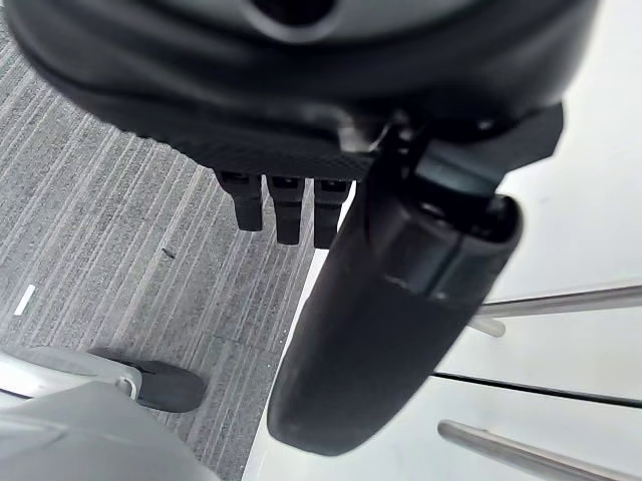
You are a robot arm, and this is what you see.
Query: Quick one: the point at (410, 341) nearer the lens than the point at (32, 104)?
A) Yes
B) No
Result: A) Yes
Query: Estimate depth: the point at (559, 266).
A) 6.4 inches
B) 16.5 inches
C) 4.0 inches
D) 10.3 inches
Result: A) 6.4 inches
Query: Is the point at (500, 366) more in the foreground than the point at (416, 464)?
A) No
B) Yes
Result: B) Yes
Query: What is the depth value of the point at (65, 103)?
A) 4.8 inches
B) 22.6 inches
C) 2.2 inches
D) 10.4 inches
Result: B) 22.6 inches
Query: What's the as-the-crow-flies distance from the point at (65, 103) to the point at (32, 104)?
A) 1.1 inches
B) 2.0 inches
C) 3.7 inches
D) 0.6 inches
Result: B) 2.0 inches
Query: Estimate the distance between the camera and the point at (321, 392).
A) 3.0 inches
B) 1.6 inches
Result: A) 3.0 inches
